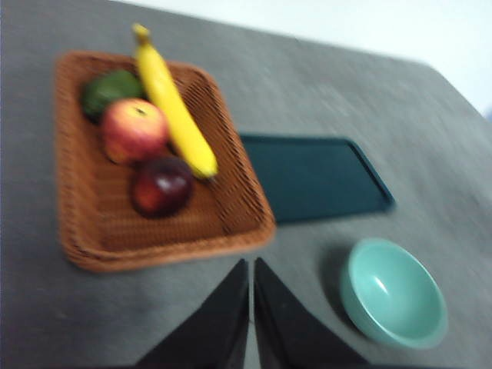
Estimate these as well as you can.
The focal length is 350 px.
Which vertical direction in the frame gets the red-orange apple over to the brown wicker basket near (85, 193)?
down

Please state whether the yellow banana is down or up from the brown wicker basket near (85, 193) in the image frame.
up

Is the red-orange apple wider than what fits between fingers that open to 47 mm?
yes

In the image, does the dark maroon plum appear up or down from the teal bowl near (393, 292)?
up

